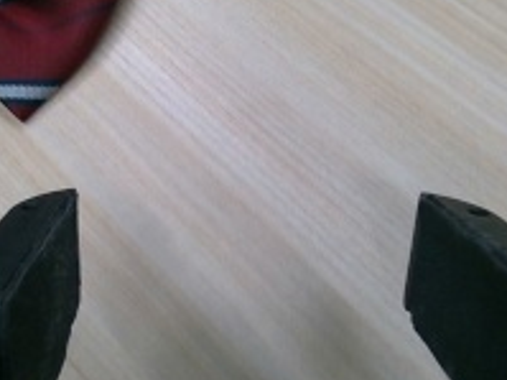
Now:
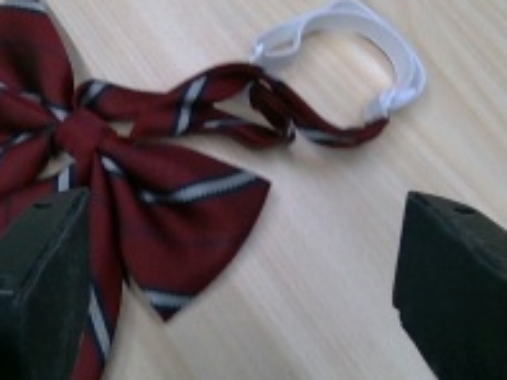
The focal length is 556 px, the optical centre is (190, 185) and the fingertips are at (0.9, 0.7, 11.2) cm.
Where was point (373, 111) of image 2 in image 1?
out of view
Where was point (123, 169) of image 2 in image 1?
out of view
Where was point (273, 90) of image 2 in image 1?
out of view
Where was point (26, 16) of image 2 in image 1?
out of view
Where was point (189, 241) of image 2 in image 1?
[42, 26]
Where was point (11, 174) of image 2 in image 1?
out of view
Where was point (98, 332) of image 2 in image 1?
out of view
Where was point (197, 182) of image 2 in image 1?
out of view
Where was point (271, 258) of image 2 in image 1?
[145, 36]
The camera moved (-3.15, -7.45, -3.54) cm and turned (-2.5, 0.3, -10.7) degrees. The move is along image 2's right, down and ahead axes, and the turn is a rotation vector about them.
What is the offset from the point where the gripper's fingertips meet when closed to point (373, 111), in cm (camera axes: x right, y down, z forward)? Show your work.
In image 1: out of view, so can't triangulate
Depth ≈ 20.8 cm
Right of the camera = (x − centre x) × depth / focal length = (373 − 190) × 20.8 / 556 = 6.8 cm
Down from the camera = (y − centre y) × depth / focal length = (111 − 185) × 20.8 / 556 = -2.8 cm
From the fingertips = (right, down, depth) − fingertips = (6.8, -2.8, 20.8) − (0.9, 0.7, 11.2) = (5.9, -3.5, 9.6) cm
Between the fingers? no
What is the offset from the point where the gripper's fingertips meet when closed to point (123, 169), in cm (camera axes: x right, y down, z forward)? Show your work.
In image 1: out of view, so can't triangulate
Depth ≈ 18.3 cm
Right of the camera = (x − centre x) × depth / focal length = (123 − 190) × 18.3 / 556 = -2.2 cm
Down from the camera = (y − centre y) × depth / focal length = (169 − 185) × 18.3 / 556 = -0.5 cm
From the fingertips = (right, down, depth) − fingertips = (-2.2, -0.5, 18.3) − (0.9, 0.7, 11.2) = (-3.1, -1.2, 7.1) cm
Between the fingers? no
